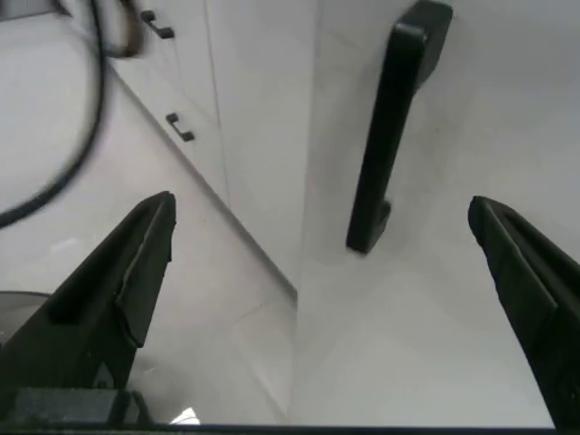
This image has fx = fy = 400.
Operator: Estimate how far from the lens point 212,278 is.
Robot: 86 centimetres
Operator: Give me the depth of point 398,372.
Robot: 44 centimetres
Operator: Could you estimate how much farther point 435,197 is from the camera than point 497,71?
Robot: 7 centimetres
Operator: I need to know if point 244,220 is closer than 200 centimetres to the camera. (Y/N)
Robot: Y
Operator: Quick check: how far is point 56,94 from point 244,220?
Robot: 103 centimetres
